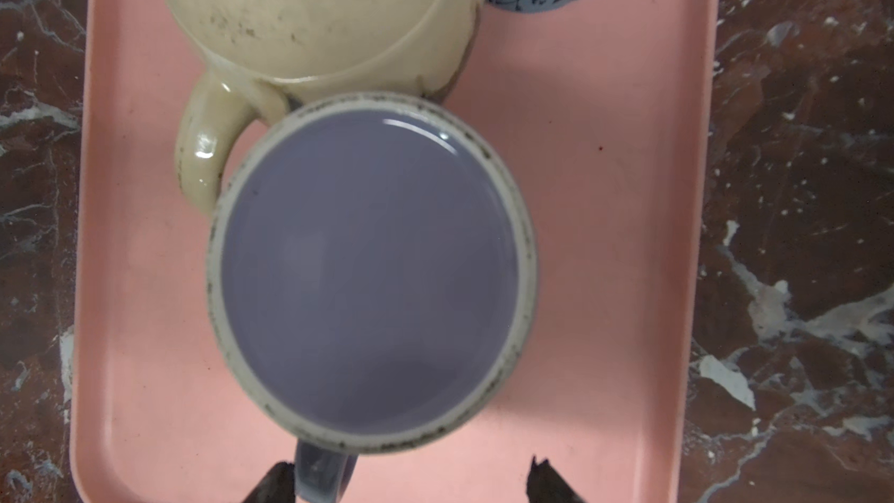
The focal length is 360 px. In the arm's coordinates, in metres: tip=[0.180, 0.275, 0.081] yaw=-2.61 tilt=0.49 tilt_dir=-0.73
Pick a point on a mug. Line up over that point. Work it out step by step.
Mug: at (372, 253)
Going straight down, the gripper lands at: (428, 393)
Gap right in the picture ~ -0.004 m
Gap up in the picture ~ 0.055 m
Picture right, in the arm's axes = (cos(yaw), sin(yaw)) = (cos(-2.61), sin(-2.61)) = (-0.862, -0.507)
Picture up, in the arm's axes = (-sin(yaw), cos(yaw)) = (0.507, -0.862)
Move = gap right * picture right + gap up * picture up = -0.004 * (-0.862, -0.507) + 0.055 * (0.507, -0.862) = (0.031, -0.045) m
Target = tip + move = (0.180, 0.275) + (0.031, -0.045) = (0.211, 0.230) m
Distance to move = sqrt(0.031**2 + (-0.045)**2) = 0.055 m
Already lined up (within 0.02 m)? 0.055 >= 0.02, so no
